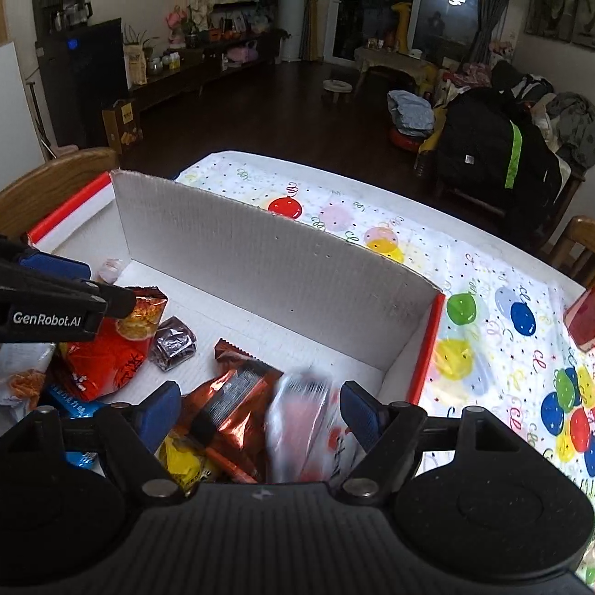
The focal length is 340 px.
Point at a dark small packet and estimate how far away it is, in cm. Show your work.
Position in the image: (172, 343)
Endpoints: (153, 363), (189, 327)
Size in the image = √((189 − 153)² + (363 − 327)²) = 51 px
Real size ≈ 4.1 cm
Depth = focal length × real size / size in the image = 340 × 4.1 / 51 = 27.3 cm
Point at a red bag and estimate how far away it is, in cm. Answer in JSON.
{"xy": [113, 352], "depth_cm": 22.1}
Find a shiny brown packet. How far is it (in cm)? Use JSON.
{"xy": [237, 398], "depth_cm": 18.9}
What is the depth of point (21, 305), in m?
0.094
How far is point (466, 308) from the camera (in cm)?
31.5
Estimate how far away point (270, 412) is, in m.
0.185
